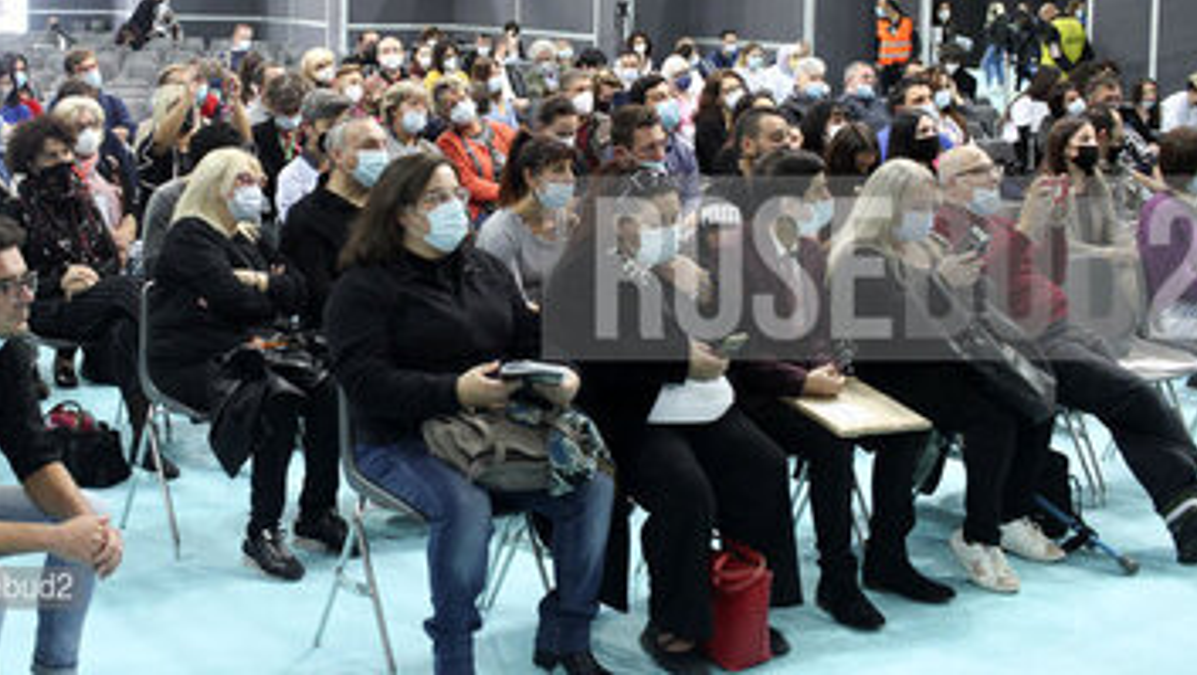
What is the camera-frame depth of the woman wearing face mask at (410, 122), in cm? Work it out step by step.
Edges: (407, 80), (407, 152)
Real size across the view ≈ 33.2 cm
Apparent size = 152 - 80 = 72 px
Focal length ≈ 1490 px
Distance = focal length * real size / apparent size = 1490 * 33.2 / 72 = 687.1 cm
